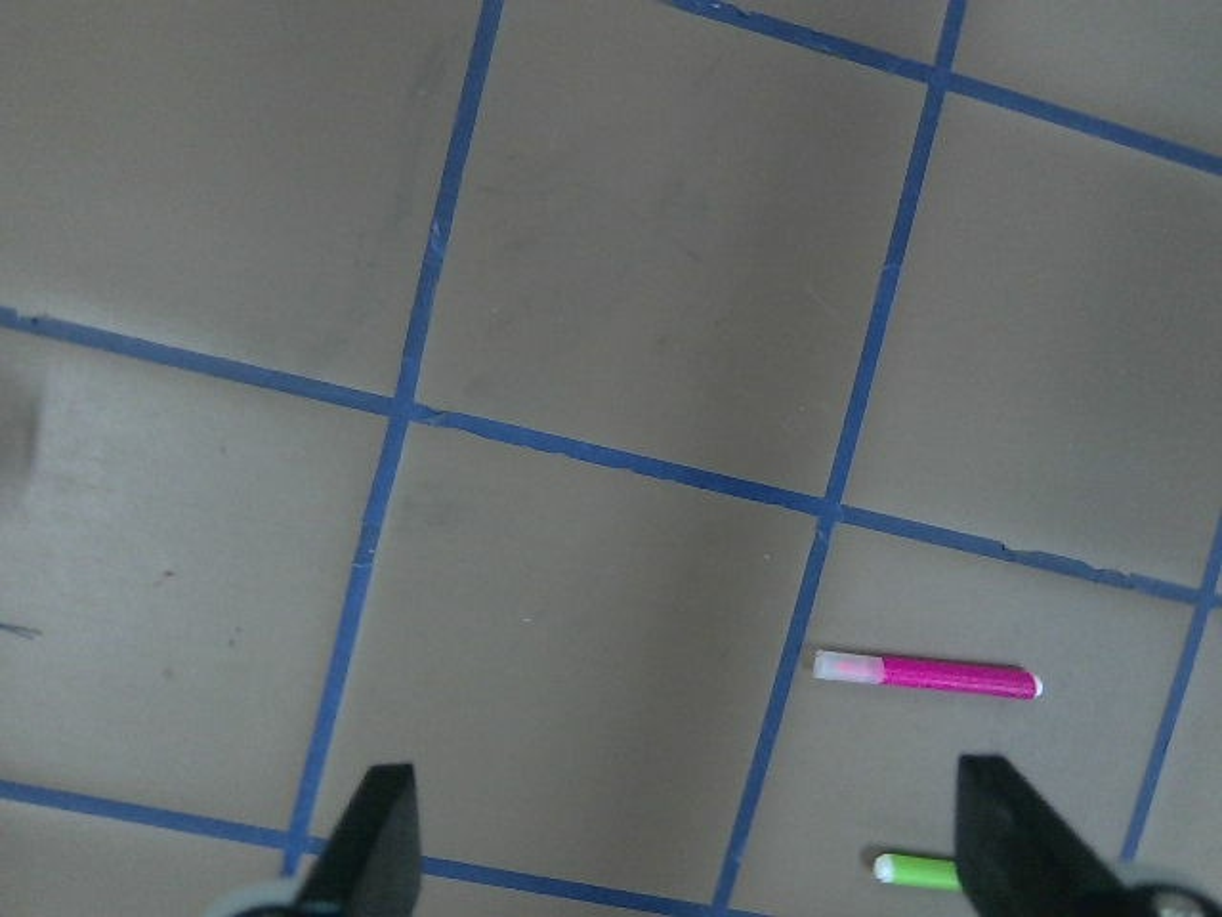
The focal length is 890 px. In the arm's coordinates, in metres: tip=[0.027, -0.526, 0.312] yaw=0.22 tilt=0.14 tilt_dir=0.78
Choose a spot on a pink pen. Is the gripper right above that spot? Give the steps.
Pink pen: at (833, 667)
Where the gripper would land: (569, 546)
Gap right in the picture ≈ 0.144 m
Gap up in the picture ≈ -0.073 m
Picture right, in the arm's axes = (cos(yaw), sin(yaw)) = (cos(0.22), sin(0.22)) = (0.976, 0.218)
Picture up, in the arm's axes = (-sin(yaw), cos(yaw)) = (-0.218, 0.976)
Move = gap right × picture right + gap up × picture up = 0.144 × (0.976, 0.218) + (-0.073) × (-0.218, 0.976) = (0.156, -0.040) m
Goal = tip + move = (0.027, -0.526) + (0.156, -0.040) = (0.183, -0.566) m
Distance to move = √(0.156² + (-0.040)²) = 0.161 m
Lined up (within 0.02 m)? 0.161 ≥ 0.02, so no
